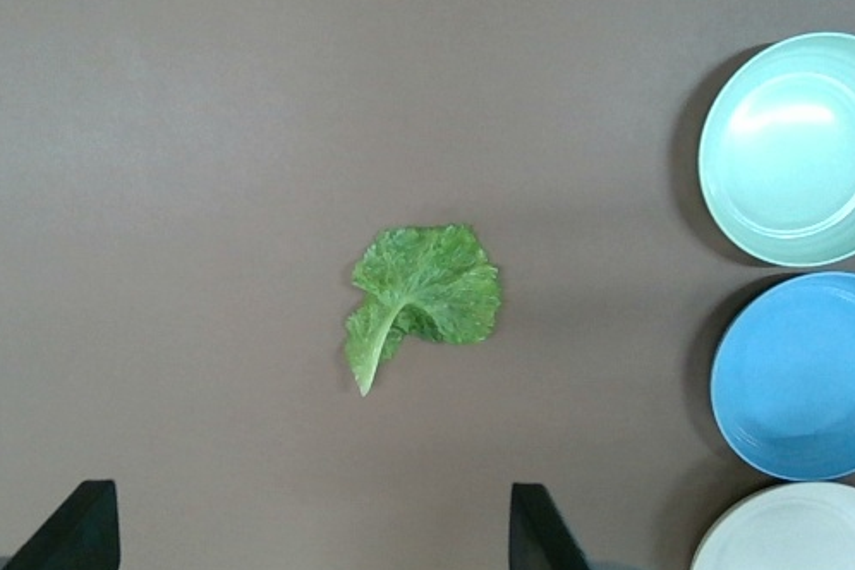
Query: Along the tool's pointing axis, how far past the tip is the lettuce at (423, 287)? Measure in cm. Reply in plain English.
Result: Close to 43.0 cm.
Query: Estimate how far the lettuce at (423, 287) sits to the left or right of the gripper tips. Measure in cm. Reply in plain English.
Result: 6.9 cm to the right or so.
